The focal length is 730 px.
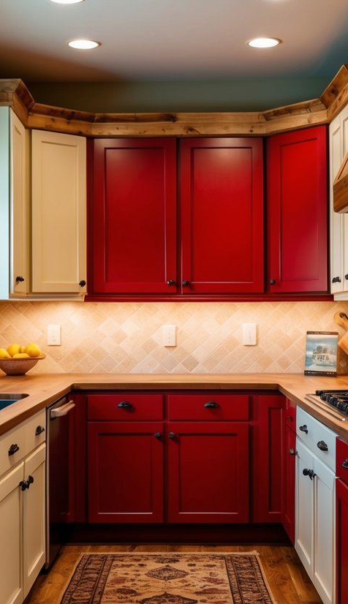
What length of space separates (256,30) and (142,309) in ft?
5.72

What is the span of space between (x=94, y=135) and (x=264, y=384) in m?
1.74

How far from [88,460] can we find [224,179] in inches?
69.6

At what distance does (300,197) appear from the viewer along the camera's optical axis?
4144 millimetres

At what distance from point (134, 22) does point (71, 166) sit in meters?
0.98

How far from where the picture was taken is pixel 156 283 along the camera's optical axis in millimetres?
4251

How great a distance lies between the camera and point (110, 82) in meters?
4.49

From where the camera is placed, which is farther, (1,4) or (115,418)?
(115,418)

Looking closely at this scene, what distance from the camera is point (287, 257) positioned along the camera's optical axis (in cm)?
419

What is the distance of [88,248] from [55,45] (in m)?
1.14

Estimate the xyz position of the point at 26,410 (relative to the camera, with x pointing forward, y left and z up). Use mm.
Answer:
(2853, 578, -425)

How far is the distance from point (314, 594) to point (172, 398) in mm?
1208

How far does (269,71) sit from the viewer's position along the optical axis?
4.34 m

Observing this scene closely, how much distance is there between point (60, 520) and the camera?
3.69 meters

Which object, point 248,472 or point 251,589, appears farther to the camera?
point 248,472

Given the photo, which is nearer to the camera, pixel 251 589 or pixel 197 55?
pixel 251 589

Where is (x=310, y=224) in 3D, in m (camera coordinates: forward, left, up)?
(4.12, -0.77, 0.44)

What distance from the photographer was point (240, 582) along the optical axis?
11.2ft

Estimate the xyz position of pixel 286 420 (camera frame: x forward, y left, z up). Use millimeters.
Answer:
(3767, -577, -610)

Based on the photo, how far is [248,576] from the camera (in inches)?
138

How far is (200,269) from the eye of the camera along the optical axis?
13.9ft
